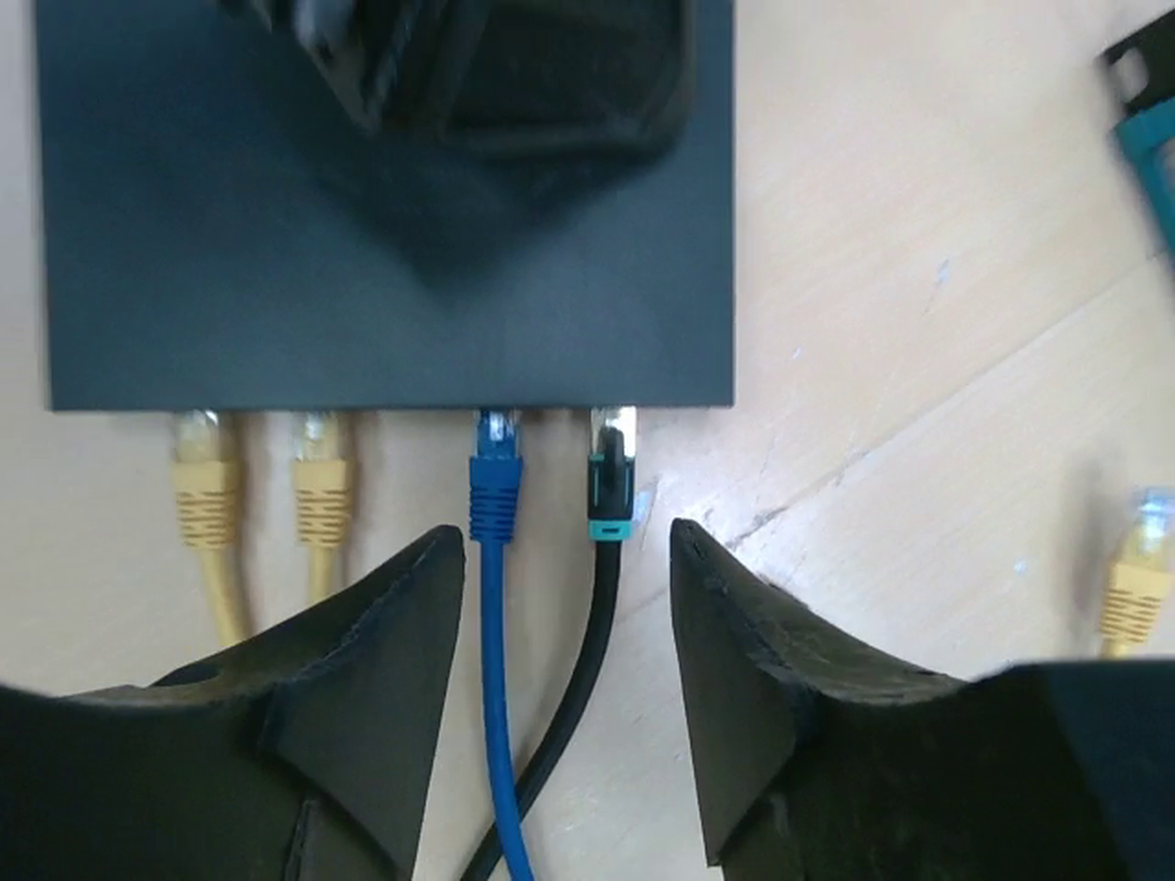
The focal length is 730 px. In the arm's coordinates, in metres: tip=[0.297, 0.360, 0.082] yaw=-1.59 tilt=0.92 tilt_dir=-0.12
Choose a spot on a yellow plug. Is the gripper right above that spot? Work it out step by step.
Yellow plug: at (324, 468)
Where the gripper would land: (552, 525)
Gap right in the image ≈ -0.053 m
Gap up in the image ≈ 0.015 m
Image right, in the arm's axes = (cos(yaw), sin(yaw)) = (cos(-1.59), sin(-1.59)) = (-0.019, -1.000)
Image up, in the arm's axes = (-sin(yaw), cos(yaw)) = (1.000, -0.019)
Move = gap right × image right + gap up × image up = -0.053 × (-0.019, -1.000) + 0.015 × (1.000, -0.019) = (0.016, 0.053) m
Goal = tip + move = (0.297, 0.360) + (0.016, 0.053) = (0.313, 0.413) m
Distance to move = √(0.016² + 0.053²) = 0.055 m
Lined up (within 0.02 m)? 0.055 ≥ 0.02, so no
